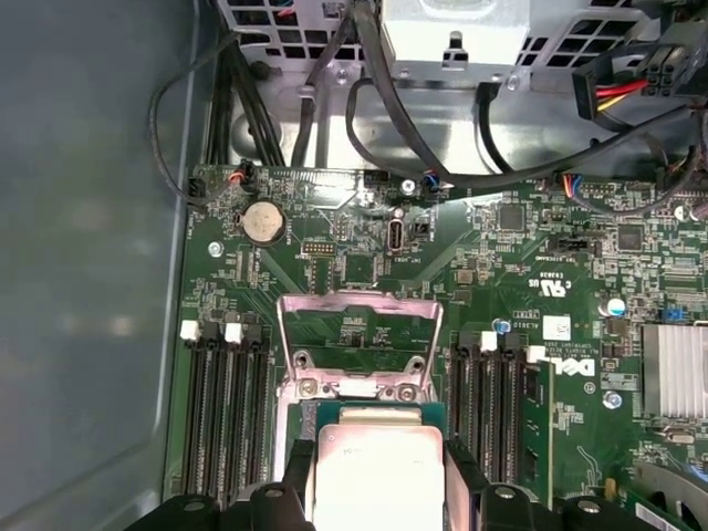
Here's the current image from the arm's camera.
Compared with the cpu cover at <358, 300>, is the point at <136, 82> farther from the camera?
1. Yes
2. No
2
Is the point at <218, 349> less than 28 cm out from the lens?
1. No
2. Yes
2
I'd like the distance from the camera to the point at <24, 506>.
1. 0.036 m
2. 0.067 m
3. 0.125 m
3
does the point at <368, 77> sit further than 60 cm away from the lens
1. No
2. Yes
1
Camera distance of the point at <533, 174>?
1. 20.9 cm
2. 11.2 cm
1
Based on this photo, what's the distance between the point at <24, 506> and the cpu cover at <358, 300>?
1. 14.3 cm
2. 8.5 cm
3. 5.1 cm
1
